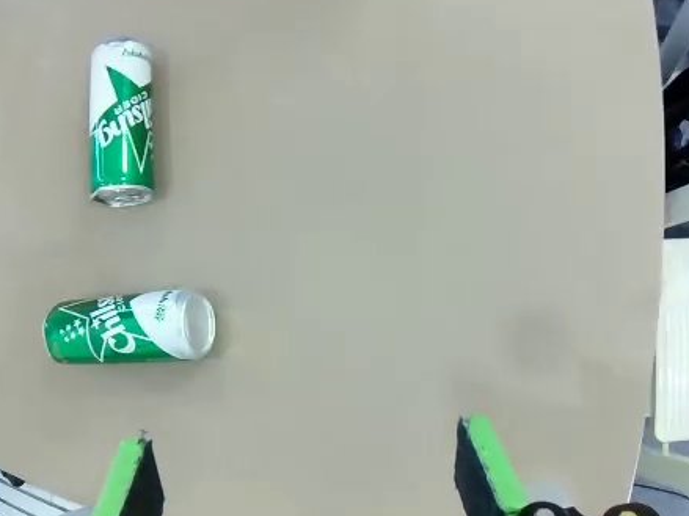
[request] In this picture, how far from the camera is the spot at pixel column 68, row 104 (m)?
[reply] Looks like 0.480 m.
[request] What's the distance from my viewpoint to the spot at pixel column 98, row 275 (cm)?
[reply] Estimated at 45.0 cm.
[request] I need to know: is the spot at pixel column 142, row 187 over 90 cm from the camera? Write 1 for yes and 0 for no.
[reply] 0
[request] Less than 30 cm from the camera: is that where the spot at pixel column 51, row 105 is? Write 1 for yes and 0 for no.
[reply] 0
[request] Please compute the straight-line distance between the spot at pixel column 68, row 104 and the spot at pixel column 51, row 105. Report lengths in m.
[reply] Close to 0.025 m.
